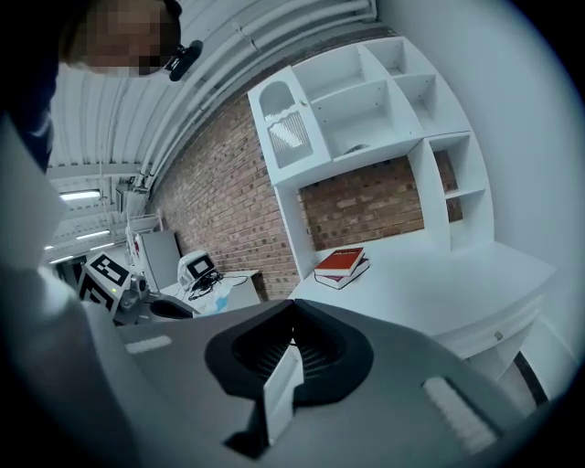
For this image, determine the depth of the surface at x=250, y=247. In cm, please. Round it. Answer in JSON.
Answer: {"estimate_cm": 120}
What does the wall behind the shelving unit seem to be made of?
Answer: The wall seems to be made of brick.
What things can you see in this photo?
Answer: There is a white desk with shelves and a cabinet, some books, a brick wall, ceiling lights, a person at the top edge, and a cluttered table in the background.
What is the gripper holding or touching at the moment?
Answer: Nothing that I can see.
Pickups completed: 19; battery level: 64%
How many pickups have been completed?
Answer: 19 pickups
whats closer to the camera the red book located at x=340, y=264 or the surface at x=361, y=135
Answer in JSON.
Answer: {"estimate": "red book located at x=340, y=264"}
If I drew a straight line from the red book located at x=340, y=264 to the surface at x=250, y=247, how long would it be (cm)? Round it. Answer in JSON.
Answer: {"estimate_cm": 87}
